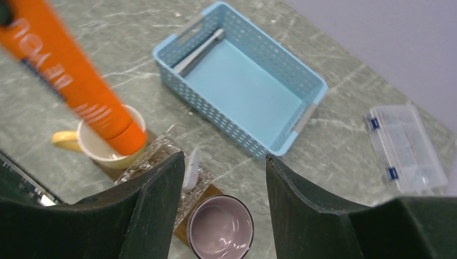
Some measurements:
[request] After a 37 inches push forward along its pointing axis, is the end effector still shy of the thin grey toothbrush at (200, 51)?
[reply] No.
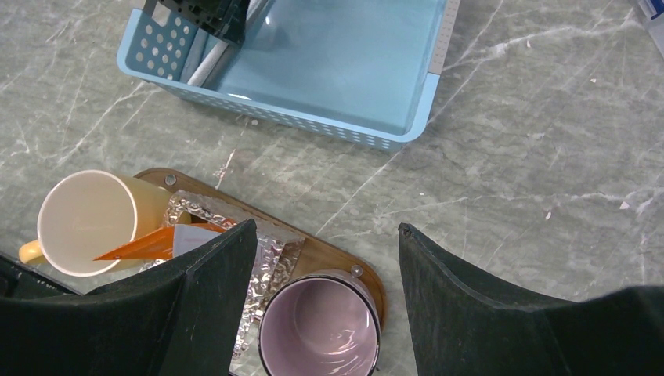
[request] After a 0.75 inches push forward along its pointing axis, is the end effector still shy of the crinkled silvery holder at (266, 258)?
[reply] Yes.
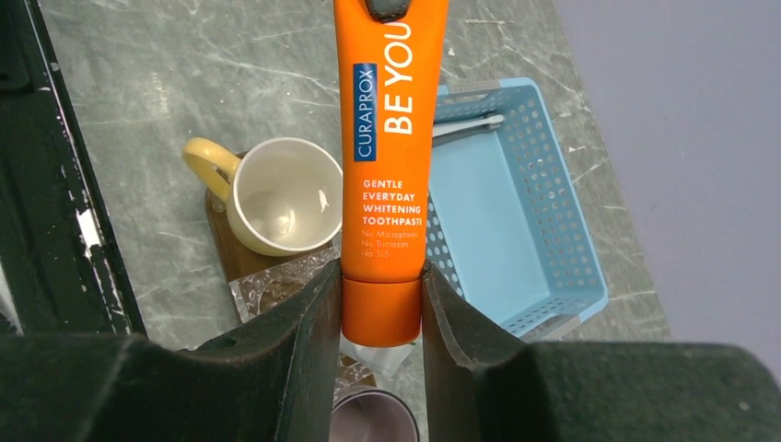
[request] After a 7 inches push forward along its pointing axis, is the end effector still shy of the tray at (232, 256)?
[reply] No.
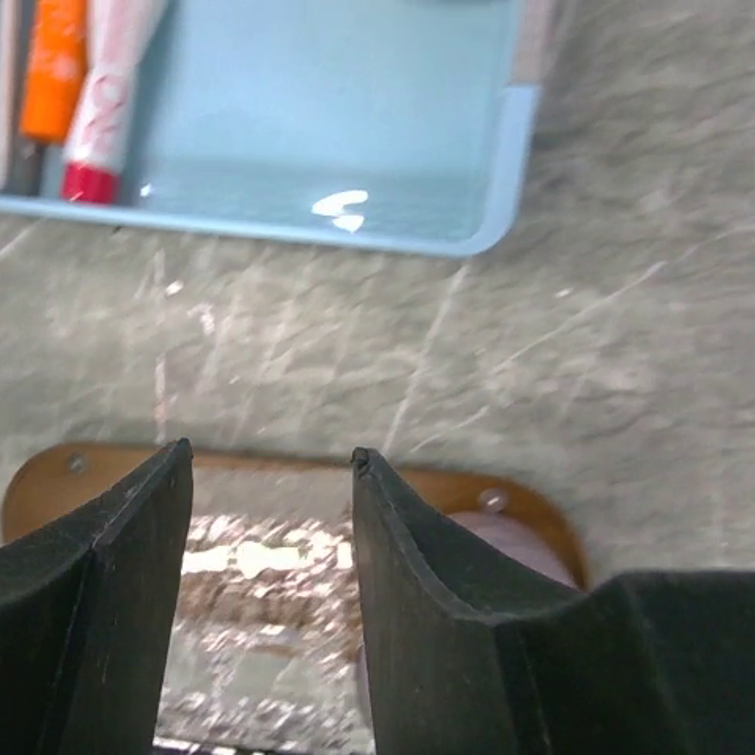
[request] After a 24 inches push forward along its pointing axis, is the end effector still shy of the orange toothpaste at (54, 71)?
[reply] No.
